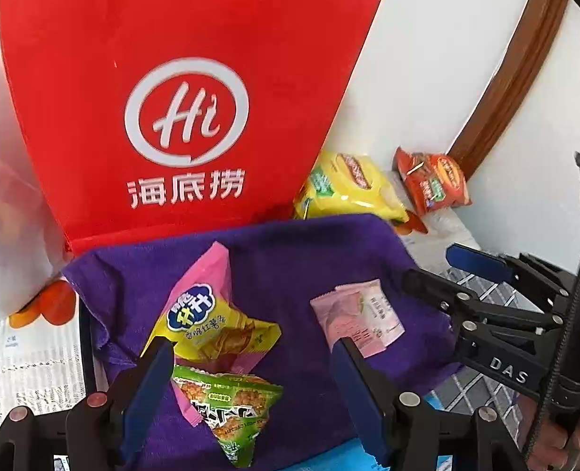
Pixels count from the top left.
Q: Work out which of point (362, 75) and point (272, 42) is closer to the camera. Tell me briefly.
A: That's point (272, 42).
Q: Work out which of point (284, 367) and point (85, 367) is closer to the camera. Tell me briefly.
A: That's point (85, 367).
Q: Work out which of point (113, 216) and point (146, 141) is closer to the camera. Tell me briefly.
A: That's point (146, 141).
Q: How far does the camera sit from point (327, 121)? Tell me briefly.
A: 22.0 centimeters or so.
